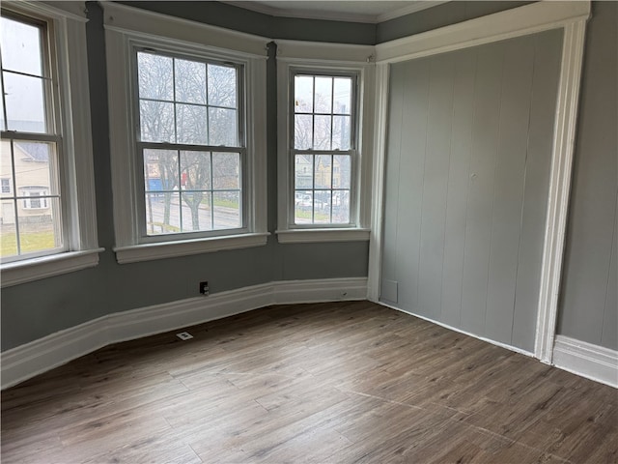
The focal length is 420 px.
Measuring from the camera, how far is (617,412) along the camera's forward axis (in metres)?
2.33

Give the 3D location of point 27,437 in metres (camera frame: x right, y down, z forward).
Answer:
(-1.37, 1.00, 2.04)

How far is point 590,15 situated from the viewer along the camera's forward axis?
253cm

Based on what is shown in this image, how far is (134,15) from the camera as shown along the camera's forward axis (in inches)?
116

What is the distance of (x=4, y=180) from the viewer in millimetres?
2463

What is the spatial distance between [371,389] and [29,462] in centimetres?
176

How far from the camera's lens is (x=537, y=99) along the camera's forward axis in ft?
9.25

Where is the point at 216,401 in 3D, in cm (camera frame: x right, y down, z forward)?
(-52, 96, 238)

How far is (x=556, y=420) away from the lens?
7.39ft

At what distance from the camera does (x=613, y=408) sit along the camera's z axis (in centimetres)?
236

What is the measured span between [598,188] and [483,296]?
1091mm

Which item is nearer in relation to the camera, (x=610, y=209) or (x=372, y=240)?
(x=610, y=209)

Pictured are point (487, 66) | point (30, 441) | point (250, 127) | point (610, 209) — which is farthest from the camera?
point (250, 127)

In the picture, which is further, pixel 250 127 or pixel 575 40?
pixel 250 127

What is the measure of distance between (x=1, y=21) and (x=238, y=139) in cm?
173

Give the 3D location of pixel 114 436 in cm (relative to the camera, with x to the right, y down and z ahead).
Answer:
(-95, 100, 206)

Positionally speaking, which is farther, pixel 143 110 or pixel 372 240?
pixel 372 240

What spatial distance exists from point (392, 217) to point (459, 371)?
5.07 ft

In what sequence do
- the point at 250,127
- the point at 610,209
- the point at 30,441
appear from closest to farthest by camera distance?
the point at 30,441 < the point at 610,209 < the point at 250,127

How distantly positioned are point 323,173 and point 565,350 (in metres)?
2.37

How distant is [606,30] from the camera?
248 cm

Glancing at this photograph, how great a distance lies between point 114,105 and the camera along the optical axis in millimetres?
2939

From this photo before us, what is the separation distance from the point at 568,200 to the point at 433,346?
1363 mm
